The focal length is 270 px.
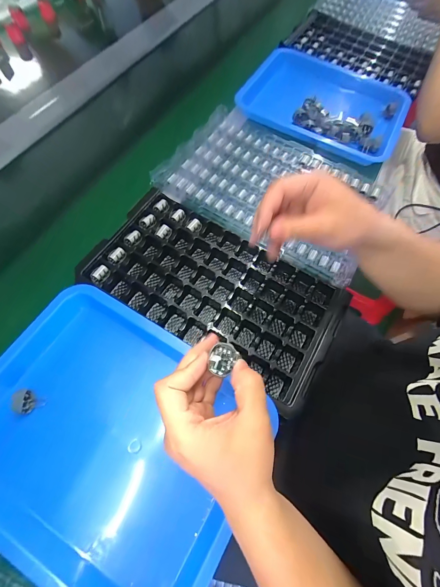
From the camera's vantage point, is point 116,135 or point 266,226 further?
point 116,135

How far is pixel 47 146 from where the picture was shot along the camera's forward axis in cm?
168.8

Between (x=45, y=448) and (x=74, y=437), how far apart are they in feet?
0.131

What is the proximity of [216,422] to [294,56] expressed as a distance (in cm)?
79.9

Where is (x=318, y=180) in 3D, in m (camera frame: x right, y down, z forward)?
(0.096, -0.110, 0.264)

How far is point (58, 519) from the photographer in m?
0.369

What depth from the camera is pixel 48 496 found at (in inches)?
14.72

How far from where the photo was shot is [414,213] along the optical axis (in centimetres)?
69.1

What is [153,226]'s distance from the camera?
1.440ft

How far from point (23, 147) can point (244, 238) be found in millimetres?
1810

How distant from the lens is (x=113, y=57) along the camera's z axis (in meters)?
1.417

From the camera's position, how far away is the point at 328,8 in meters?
0.747

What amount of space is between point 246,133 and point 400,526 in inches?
23.49

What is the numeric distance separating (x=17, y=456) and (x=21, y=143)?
1.854m

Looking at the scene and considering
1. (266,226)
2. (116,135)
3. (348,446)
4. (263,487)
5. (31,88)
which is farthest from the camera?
(116,135)

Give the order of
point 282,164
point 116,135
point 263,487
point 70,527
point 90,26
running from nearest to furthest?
1. point 263,487
2. point 70,527
3. point 282,164
4. point 90,26
5. point 116,135

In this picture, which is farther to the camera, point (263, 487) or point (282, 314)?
point (282, 314)

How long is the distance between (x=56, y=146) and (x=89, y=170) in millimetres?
253

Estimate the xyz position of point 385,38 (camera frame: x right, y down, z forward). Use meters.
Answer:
(0.444, -0.683, 0.725)

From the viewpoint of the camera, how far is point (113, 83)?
155.1cm

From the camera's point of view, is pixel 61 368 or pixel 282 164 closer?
pixel 61 368

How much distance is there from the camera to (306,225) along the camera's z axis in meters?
0.270

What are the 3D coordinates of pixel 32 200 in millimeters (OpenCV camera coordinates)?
(-1253, -624, 1812)
